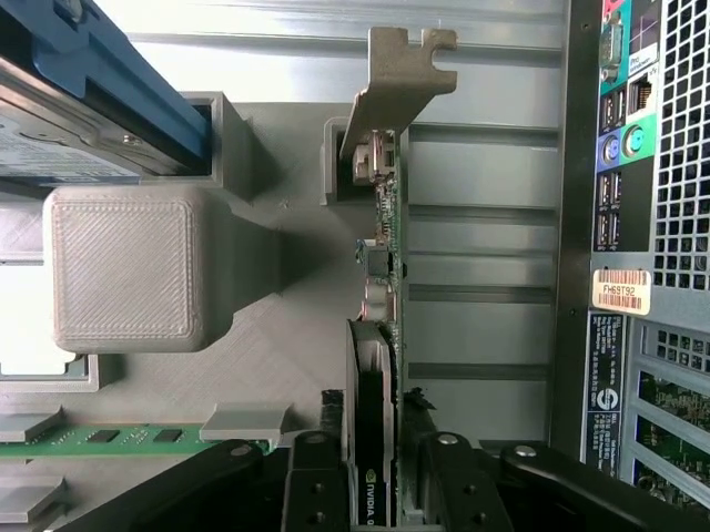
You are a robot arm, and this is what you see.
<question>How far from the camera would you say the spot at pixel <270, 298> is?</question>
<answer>21.4 cm</answer>
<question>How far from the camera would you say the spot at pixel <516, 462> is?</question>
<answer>9.5 cm</answer>
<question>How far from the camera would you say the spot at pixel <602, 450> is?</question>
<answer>20.7 cm</answer>
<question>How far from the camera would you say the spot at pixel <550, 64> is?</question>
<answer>21.7 cm</answer>
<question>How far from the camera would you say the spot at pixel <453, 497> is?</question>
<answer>7.9 cm</answer>
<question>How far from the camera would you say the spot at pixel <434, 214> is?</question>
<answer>21.9 cm</answer>
